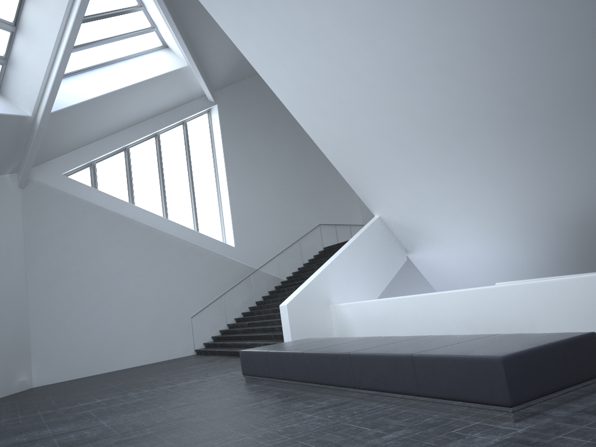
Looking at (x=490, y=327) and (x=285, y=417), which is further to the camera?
(x=490, y=327)

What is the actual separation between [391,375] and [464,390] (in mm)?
1032

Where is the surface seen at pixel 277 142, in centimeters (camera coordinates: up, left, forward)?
(359, 92, 2297)

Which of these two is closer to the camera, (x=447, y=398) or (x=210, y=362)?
(x=447, y=398)

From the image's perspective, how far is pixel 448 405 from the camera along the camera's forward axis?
5.12 meters

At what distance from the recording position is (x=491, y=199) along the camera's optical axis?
12.4 m

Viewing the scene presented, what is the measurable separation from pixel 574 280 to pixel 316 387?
166 inches

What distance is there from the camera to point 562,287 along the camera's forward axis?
800 centimetres

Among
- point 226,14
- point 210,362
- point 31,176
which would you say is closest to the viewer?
point 226,14

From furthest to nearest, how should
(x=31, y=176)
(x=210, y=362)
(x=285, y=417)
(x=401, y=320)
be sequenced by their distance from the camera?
(x=31, y=176)
(x=210, y=362)
(x=401, y=320)
(x=285, y=417)

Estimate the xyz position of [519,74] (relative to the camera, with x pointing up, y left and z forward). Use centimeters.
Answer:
(249, -369, 860)

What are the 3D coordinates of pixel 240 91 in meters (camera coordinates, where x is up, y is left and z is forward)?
(5.64, 2.44, 21.99)

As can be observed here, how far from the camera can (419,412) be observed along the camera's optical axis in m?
5.29

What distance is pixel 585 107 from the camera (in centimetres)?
843

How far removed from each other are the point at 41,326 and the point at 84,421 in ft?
26.0

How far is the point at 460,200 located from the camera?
13.3 metres

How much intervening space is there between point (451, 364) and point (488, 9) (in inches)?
221

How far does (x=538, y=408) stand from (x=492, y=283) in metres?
12.6

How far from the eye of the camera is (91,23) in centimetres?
1438

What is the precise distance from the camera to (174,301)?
17.6 meters

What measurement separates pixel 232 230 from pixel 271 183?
3.19 m

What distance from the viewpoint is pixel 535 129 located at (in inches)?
374

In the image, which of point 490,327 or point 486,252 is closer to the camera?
point 490,327
